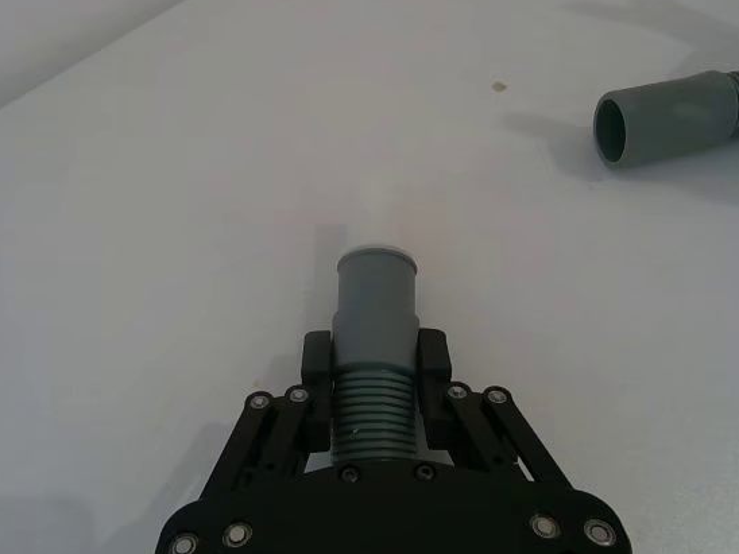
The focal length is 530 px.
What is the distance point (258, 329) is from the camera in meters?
0.178

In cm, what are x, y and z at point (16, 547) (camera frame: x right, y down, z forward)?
(-10.0, 7.7, 14.7)

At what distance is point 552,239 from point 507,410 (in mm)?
76

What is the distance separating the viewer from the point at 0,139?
0.800 ft

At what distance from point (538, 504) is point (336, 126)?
6.89 inches

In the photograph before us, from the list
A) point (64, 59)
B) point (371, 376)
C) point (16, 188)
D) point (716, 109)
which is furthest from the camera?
point (64, 59)

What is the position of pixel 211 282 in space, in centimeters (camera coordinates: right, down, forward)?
(-5.7, 0.2, 19.0)

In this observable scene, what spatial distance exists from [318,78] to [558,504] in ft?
0.683

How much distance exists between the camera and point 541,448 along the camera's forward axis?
12.1cm

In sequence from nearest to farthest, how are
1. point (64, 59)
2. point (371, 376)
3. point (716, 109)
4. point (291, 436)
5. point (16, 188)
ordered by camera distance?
point (291, 436), point (371, 376), point (716, 109), point (16, 188), point (64, 59)

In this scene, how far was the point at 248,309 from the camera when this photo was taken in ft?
0.600

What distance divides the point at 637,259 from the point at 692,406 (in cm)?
5.1

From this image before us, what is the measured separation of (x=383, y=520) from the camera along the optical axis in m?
0.092

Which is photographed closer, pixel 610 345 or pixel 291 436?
pixel 291 436

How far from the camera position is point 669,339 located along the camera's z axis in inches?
6.44

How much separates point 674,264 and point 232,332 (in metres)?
0.149

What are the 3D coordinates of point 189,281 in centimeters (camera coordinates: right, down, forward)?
(-6.5, 0.1, 19.2)

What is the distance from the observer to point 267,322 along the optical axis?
179 millimetres

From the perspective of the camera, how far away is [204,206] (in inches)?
8.27

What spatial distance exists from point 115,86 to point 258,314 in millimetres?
155

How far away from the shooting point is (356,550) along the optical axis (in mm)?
86

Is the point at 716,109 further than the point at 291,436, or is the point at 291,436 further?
the point at 716,109
